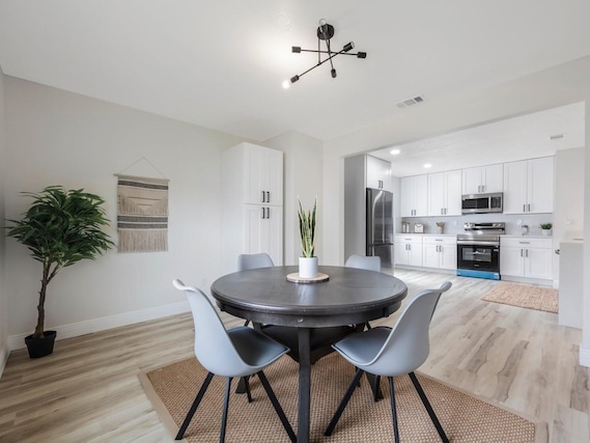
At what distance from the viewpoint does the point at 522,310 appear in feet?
11.9

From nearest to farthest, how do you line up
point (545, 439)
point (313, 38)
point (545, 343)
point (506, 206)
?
point (545, 439) < point (313, 38) < point (545, 343) < point (506, 206)

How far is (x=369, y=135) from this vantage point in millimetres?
3650

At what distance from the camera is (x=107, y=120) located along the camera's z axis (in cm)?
303

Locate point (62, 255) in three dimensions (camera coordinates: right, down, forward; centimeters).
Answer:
(-207, 31, 241)

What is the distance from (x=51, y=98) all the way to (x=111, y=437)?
3070mm

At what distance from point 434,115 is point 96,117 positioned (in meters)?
3.74

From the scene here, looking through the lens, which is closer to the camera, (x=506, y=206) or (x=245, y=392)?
(x=245, y=392)

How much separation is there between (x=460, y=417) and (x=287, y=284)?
1296 mm

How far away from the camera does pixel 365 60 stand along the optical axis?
7.36 feet

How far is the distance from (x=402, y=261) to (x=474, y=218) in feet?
6.56

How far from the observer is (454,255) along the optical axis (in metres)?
6.21

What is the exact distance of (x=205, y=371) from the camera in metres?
2.13

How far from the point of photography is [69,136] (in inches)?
111

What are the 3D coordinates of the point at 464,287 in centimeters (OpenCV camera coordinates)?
(314, 123, 491)

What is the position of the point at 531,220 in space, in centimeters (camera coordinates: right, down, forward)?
(512, -2, 572)

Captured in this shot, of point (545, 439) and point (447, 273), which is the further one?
point (447, 273)

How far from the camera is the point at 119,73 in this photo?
2.48 m

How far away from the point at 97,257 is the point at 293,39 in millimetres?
2923

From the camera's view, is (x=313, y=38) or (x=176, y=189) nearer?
(x=313, y=38)

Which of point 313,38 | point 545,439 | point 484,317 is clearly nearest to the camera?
point 545,439

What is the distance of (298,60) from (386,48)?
71 centimetres

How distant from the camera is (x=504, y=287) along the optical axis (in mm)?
4862
